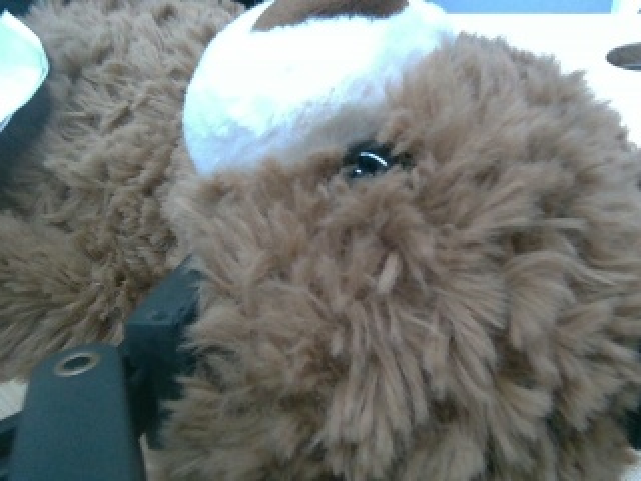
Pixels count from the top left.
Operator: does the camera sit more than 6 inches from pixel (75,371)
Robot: no
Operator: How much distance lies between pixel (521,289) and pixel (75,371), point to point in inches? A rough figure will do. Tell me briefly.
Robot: The segment joining pixel (521,289) and pixel (75,371) has a length of 3 inches.
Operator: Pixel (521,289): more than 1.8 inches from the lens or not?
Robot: yes
